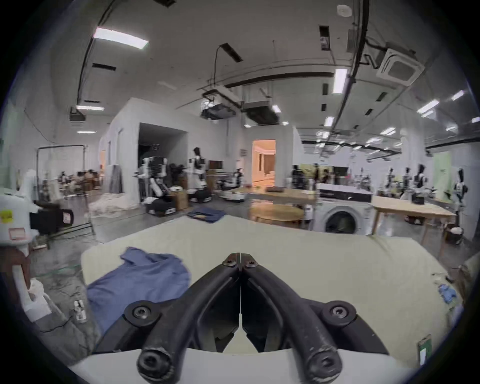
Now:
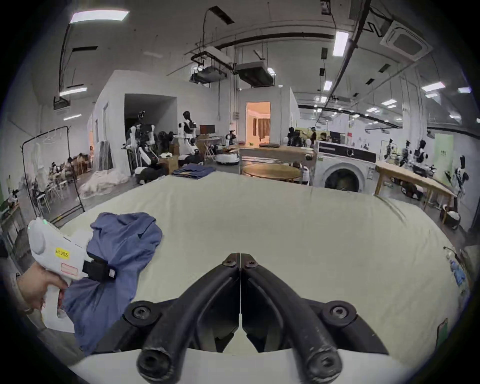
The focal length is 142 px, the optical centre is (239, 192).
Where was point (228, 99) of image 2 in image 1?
[236, 136]
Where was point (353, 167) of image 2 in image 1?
[351, 209]
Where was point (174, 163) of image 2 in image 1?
[184, 197]
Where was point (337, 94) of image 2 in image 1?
[338, 128]
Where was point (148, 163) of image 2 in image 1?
[159, 194]
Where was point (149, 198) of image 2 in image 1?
[170, 238]
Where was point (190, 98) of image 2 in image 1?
[201, 134]
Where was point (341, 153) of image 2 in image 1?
[340, 197]
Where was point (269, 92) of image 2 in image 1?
[274, 130]
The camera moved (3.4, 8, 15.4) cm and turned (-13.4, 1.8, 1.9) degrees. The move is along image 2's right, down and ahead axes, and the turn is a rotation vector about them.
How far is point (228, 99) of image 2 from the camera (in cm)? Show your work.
In image 1: (236, 136)
Lens distortion: too large to triangulate
Depth by eye ≈ 521.1 cm
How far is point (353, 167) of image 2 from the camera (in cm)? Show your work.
In image 1: (351, 209)
Lens distortion: too large to triangulate
Depth by eye ≈ 97.6 cm
